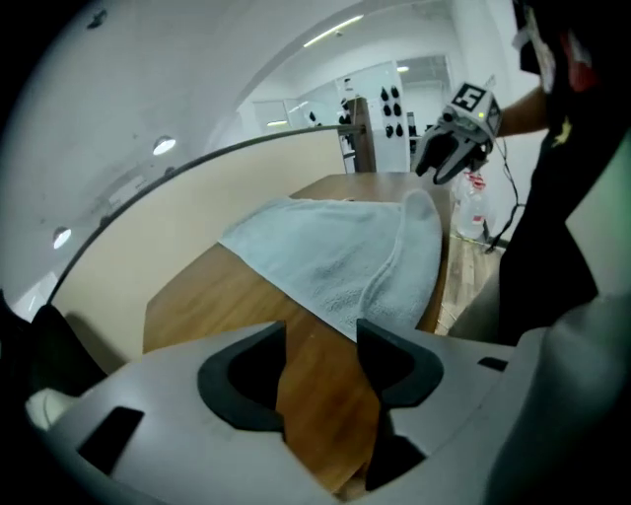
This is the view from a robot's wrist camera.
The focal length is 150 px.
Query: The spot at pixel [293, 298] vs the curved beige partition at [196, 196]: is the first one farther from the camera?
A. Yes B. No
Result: B. No
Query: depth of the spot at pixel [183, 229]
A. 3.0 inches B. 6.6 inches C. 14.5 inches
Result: C. 14.5 inches
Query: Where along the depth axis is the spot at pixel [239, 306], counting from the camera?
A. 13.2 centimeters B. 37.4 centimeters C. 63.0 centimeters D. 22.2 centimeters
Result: D. 22.2 centimeters
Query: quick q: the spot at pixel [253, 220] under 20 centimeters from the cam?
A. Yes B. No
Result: B. No
